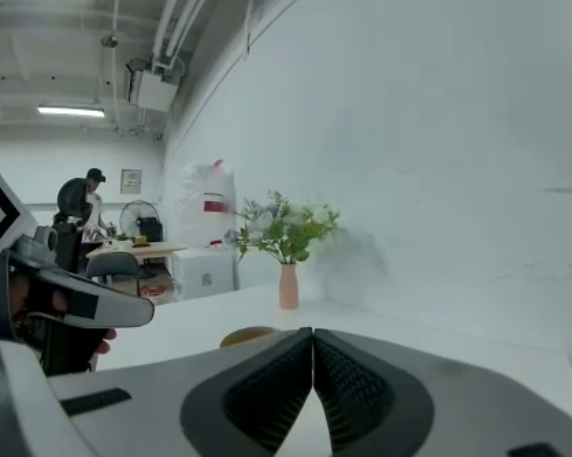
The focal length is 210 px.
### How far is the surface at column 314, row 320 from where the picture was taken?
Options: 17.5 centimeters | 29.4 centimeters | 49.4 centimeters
49.4 centimeters

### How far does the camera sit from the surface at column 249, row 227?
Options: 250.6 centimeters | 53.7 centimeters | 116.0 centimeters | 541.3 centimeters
53.7 centimeters

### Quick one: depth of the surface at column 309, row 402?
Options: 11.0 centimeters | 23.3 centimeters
23.3 centimeters

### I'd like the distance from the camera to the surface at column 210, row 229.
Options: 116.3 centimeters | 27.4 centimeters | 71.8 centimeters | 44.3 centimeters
116.3 centimeters

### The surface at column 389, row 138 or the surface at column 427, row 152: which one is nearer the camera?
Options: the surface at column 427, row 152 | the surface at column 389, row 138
the surface at column 427, row 152

